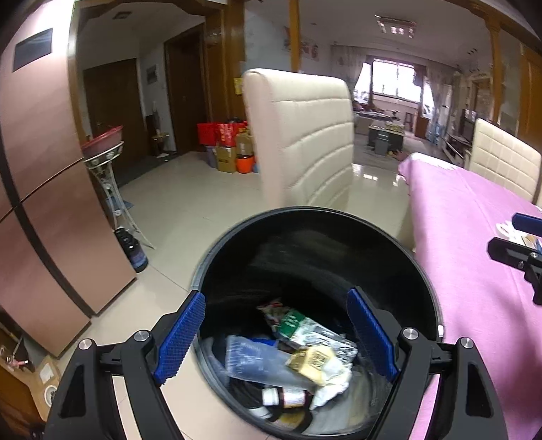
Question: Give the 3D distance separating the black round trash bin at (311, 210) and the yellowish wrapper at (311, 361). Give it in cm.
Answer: 18.5

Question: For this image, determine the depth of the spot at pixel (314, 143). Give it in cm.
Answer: 38.2

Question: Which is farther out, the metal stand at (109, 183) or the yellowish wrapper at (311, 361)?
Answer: metal stand

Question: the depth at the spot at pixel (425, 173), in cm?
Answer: 42.2

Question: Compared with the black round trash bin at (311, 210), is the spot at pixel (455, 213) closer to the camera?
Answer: no

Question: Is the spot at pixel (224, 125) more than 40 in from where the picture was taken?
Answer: yes

